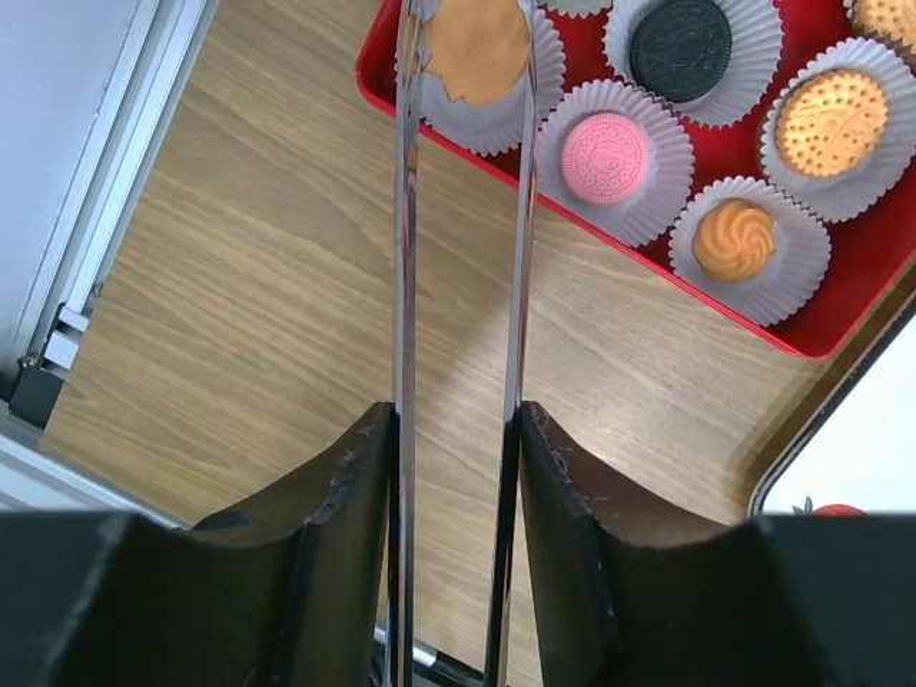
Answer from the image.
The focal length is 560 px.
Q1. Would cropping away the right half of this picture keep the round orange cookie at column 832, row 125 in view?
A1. no

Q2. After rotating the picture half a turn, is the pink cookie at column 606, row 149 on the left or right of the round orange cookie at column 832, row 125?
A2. right

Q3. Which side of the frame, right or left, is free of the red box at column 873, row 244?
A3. left

